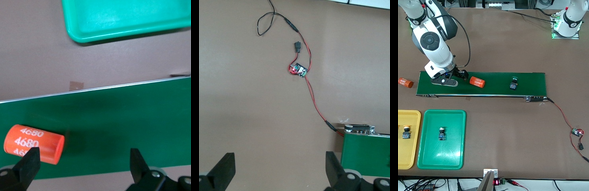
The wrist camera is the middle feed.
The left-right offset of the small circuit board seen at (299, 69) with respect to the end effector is 0.039 m right.
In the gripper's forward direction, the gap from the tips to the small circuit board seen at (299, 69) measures 0.412 m.
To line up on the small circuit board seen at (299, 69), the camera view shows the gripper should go up.
